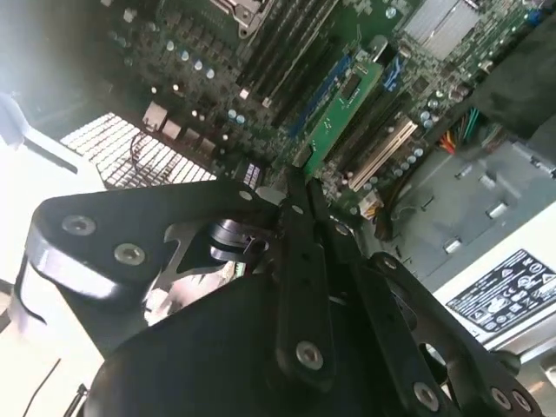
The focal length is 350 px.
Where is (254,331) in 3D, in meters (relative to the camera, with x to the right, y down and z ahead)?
(-0.005, 0.027, 0.074)

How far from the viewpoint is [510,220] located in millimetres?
219

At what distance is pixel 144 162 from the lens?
0.928 feet

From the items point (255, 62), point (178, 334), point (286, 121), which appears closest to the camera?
point (178, 334)

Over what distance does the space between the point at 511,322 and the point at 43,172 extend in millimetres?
345

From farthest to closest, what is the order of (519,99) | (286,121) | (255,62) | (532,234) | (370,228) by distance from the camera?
(370,228) → (286,121) → (255,62) → (519,99) → (532,234)

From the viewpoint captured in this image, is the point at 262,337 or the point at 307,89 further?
the point at 307,89

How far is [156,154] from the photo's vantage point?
30.2 cm

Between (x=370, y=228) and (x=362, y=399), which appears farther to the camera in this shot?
(x=370, y=228)

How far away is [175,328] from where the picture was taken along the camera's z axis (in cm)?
6.7

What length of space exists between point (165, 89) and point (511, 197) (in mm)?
302

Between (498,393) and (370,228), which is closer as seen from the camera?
(498,393)

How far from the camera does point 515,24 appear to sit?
278 millimetres

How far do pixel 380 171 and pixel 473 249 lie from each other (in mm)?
138

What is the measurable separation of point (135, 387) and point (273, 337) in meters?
0.027

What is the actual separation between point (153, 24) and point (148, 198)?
0.264 metres

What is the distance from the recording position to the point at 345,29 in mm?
291

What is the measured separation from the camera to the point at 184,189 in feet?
0.339

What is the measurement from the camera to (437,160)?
0.323m

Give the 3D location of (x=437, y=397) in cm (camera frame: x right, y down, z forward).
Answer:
(3.2, 3.8, 6.8)

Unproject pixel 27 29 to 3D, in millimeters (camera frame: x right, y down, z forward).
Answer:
(-176, -124, 241)

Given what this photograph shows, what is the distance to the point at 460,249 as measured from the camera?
24.2 cm

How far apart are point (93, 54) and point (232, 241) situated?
29.4cm
